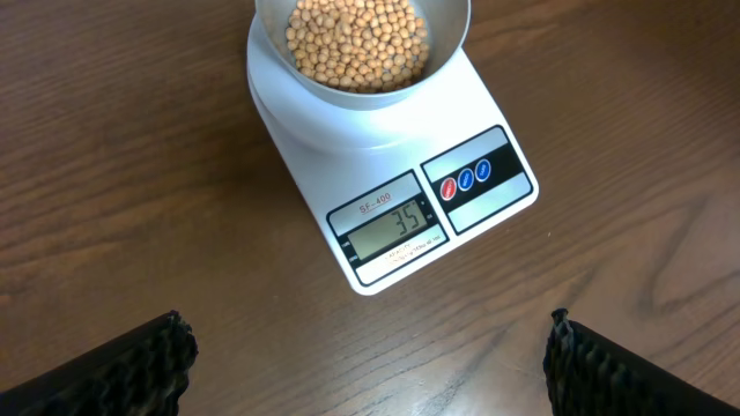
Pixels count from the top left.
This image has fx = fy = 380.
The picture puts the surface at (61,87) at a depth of twenty-seven centimetres.
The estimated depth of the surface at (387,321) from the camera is twenty-six centimetres.
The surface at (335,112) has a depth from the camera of twenty-four centimetres.
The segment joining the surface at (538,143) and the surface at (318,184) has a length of seventeen centimetres.
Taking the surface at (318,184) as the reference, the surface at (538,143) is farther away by four centimetres.
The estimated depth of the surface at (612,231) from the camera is twenty-eight centimetres.
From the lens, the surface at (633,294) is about twenty-eight centimetres away.
